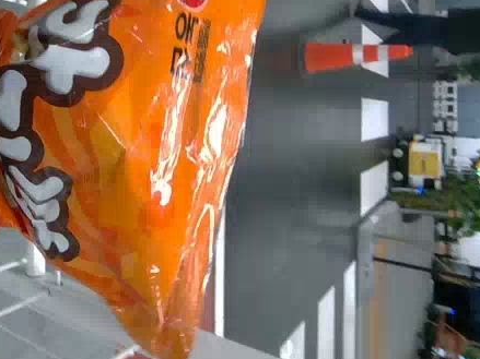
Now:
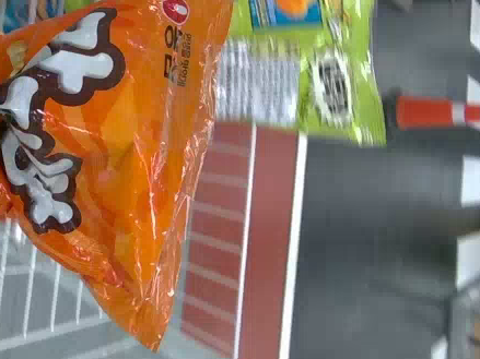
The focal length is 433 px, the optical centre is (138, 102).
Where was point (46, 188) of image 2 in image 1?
moved
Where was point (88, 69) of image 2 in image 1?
moved
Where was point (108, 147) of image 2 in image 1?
moved
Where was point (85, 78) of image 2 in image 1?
moved
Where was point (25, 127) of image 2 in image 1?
moved
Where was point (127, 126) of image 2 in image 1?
moved
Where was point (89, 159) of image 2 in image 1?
moved
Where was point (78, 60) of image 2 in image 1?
moved
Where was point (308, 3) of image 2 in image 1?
out of view
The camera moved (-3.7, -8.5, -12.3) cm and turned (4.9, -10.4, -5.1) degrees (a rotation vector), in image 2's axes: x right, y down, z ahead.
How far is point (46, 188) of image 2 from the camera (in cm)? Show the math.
In image 1: it moved, so can't triangulate
Estimated depth ≈ 15.5 cm
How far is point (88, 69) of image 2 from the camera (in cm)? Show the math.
In image 1: it moved, so can't triangulate
Estimated depth ≈ 14.7 cm
